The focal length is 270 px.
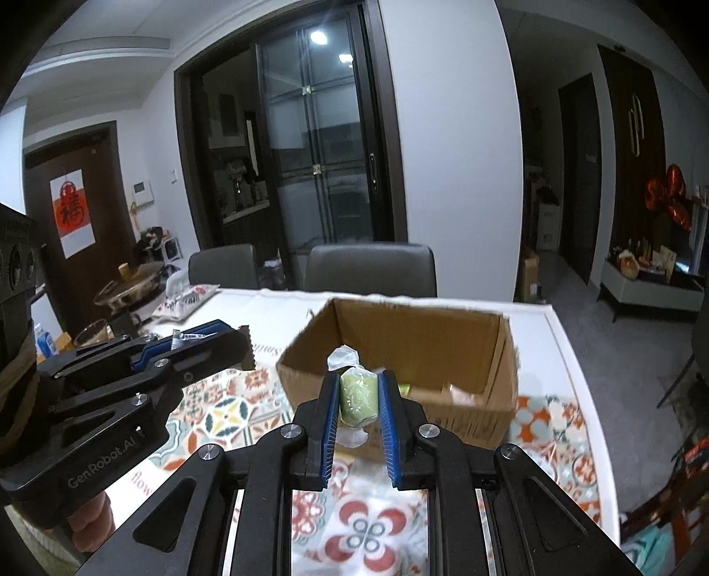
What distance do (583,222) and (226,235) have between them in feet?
11.22

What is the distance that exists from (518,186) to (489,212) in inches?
7.97

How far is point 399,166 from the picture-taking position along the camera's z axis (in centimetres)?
118.8

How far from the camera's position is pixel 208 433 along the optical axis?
0.35m

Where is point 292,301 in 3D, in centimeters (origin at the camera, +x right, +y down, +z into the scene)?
(-17.7, -1.2, 72.1)

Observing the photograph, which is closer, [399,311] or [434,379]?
[399,311]

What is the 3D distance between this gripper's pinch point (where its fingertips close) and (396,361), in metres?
0.27

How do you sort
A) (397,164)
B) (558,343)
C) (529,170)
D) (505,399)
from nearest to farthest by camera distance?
(505,399), (558,343), (397,164), (529,170)

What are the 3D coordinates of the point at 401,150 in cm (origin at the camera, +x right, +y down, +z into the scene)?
(20.2, -73.7, 114.2)

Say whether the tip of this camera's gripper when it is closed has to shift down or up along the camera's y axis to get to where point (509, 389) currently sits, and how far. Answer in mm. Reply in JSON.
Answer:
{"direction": "down", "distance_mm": 40}

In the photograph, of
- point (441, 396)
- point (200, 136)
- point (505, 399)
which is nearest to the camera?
point (505, 399)

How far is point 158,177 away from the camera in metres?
1.61

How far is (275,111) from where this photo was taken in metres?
1.28

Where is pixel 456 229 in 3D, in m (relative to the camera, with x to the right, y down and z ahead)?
(0.484, -0.376, 1.257)

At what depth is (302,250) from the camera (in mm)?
1737

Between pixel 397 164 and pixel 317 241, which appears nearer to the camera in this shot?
pixel 397 164

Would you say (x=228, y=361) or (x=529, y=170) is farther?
(x=529, y=170)

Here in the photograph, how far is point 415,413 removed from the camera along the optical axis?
0.09 meters

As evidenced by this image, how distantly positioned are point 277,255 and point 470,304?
2.43 metres

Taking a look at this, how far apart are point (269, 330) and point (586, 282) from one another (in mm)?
2830

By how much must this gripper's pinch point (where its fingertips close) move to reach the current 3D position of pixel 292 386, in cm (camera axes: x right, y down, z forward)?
(-6.8, 4.6, 13.5)

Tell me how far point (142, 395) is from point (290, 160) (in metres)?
1.66

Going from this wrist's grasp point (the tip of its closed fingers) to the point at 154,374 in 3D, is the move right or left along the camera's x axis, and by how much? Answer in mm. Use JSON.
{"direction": "left", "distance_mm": 78}

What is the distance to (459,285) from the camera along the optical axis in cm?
140.1

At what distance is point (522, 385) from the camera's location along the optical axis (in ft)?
1.22

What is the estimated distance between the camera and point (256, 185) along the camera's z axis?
305.5cm

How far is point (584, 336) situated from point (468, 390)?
68.31 inches
